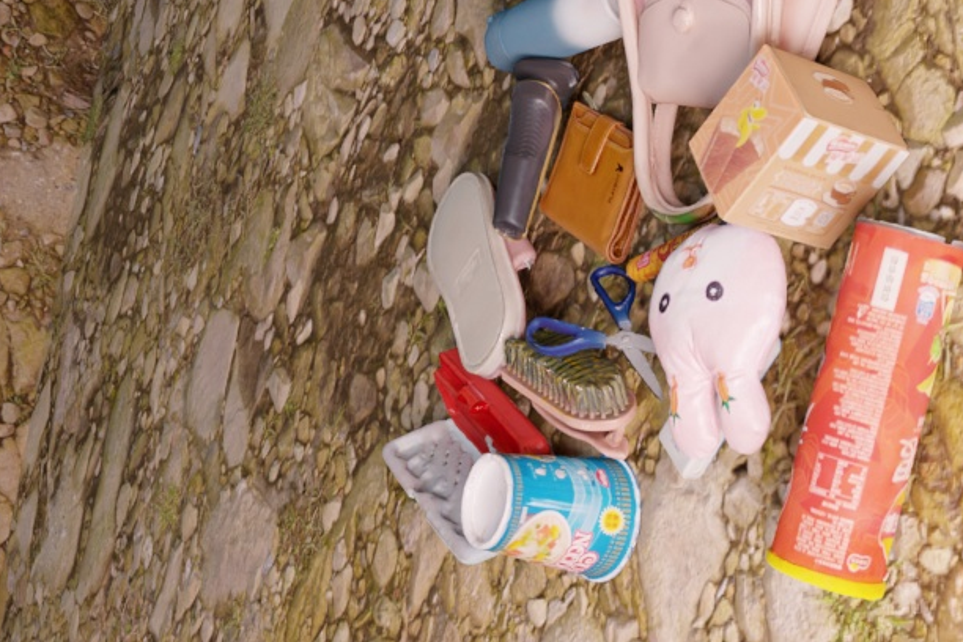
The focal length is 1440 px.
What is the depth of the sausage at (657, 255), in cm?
108.5
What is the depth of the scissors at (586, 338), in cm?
111.0
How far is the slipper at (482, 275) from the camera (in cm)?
130.8
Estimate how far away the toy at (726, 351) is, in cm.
97.2
